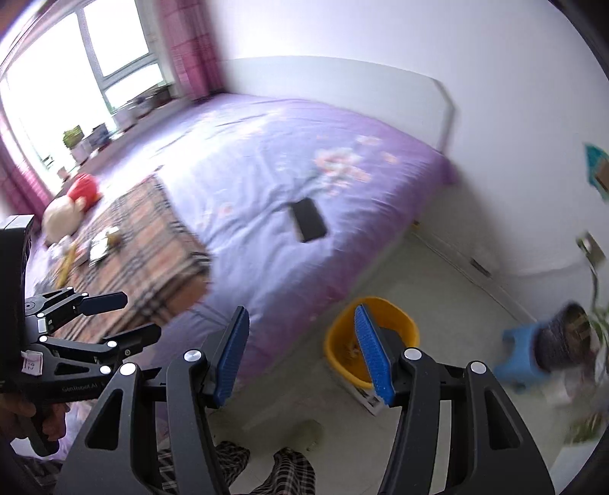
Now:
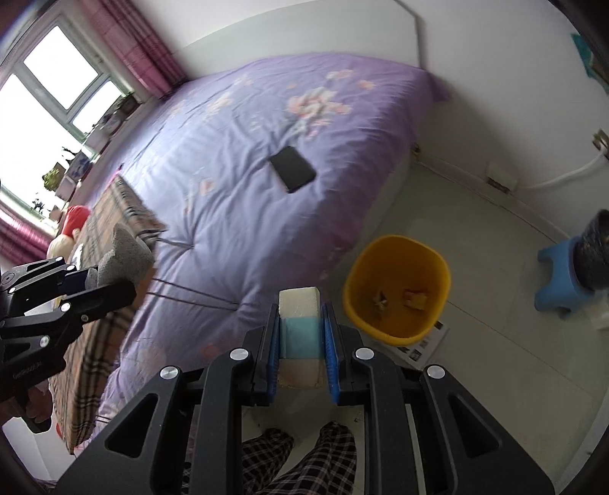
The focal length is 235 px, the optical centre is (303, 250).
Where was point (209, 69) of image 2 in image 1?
[249, 89]
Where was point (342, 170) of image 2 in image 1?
[350, 234]
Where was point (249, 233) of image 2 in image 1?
[260, 267]
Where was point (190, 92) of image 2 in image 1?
[225, 105]
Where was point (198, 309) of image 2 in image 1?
[199, 319]
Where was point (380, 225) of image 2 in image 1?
[365, 282]
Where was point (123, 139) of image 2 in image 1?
[148, 127]
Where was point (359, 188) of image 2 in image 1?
[360, 252]
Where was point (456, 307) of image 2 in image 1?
hidden
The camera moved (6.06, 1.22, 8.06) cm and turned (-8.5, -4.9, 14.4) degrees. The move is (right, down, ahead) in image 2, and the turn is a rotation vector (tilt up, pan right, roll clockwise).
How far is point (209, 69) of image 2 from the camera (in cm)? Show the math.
In image 1: (249, 89)
Lens distortion: too large to triangulate
Depth ~ 118.2 cm
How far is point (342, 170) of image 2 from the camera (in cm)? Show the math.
In image 1: (350, 234)
Lens distortion: small
With the camera's turn undone = (350, 234) rotated by (8.5, 4.9, -14.4) degrees = (362, 184)
Disparity in x = 362 - 342 = 20 px
Pixels from centre = 362 - 303 = 59 px
Depth = (focal length * move right - pixels from centre * move ahead) / disparity = (235 * 6.06 - 59 * 8.06) / 20 = (1424.1 - 475.54) / 20 = 948.56 / 20 = 47.4 cm
